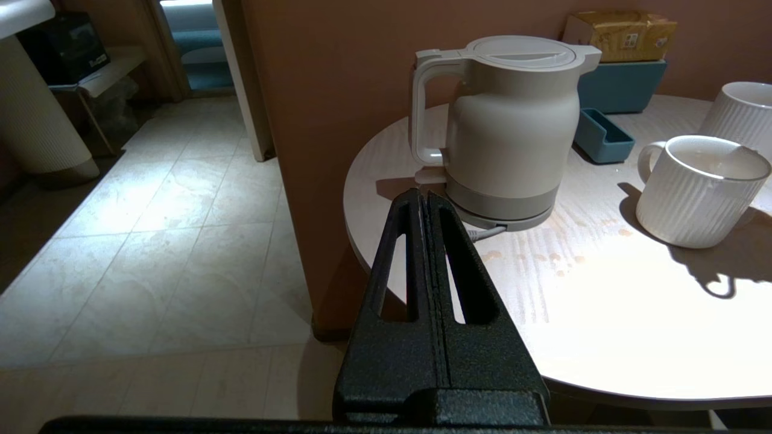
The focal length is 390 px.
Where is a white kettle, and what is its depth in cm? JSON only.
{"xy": [506, 120], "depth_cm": 38.6}
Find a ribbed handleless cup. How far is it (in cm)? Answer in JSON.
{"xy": [741, 109], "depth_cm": 51.0}
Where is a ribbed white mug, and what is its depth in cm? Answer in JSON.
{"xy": [700, 190], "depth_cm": 38.9}
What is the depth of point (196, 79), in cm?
249.6
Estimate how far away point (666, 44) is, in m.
0.614
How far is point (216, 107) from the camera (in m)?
2.335
